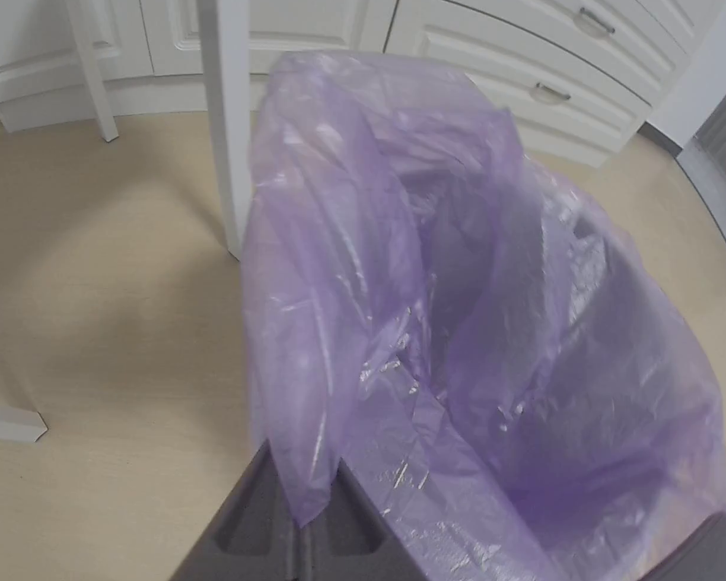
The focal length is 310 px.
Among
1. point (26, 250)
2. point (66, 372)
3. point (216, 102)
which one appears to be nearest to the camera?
point (216, 102)

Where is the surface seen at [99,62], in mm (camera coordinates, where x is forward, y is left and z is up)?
(313, 420, 391)

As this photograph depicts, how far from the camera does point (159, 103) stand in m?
0.437

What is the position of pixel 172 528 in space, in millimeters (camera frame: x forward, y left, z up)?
(219, 174, -241)

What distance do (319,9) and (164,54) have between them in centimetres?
26.6

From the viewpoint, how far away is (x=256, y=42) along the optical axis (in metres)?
0.391

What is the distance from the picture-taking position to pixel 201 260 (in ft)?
1.161

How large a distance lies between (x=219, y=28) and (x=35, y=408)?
418mm

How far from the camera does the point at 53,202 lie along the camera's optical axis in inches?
12.46

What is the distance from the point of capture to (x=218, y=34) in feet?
0.455

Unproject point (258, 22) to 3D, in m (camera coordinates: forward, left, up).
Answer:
(0.361, 0.142, 0.421)

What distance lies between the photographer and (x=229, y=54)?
15.5 centimetres

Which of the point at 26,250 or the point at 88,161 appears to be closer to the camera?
the point at 26,250

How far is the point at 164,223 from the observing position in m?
0.360

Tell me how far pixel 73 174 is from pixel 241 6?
0.460 metres

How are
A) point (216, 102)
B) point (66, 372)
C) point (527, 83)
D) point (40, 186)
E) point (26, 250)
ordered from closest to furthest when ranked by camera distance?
point (216, 102)
point (66, 372)
point (26, 250)
point (40, 186)
point (527, 83)

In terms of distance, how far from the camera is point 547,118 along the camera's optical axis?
2.066ft

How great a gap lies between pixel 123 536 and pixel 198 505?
9.0cm

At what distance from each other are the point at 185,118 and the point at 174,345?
44.1 centimetres

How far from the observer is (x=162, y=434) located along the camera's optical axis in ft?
0.840

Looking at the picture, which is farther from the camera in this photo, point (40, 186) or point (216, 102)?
point (40, 186)

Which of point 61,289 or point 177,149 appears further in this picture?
point 177,149

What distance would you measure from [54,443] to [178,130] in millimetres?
524
